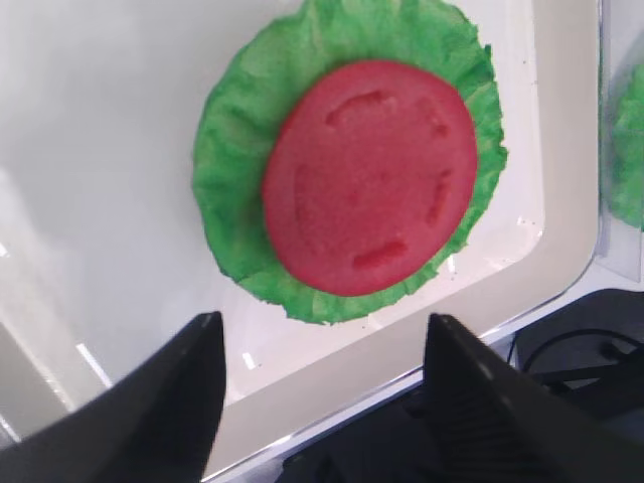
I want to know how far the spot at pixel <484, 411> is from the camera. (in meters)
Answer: ~0.083 m
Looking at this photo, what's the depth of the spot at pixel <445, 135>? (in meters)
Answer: ~0.174 m
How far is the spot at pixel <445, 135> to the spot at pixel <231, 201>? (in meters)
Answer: ~0.078 m
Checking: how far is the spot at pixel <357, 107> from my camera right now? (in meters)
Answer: ~0.157 m
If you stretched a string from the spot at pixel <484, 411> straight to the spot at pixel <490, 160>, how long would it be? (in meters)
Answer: ~0.129 m
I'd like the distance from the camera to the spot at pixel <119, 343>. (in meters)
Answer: ~0.192 m
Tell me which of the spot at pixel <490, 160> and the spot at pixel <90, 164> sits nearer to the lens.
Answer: the spot at pixel <90, 164>
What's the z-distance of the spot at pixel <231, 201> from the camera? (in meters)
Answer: ~0.161 m
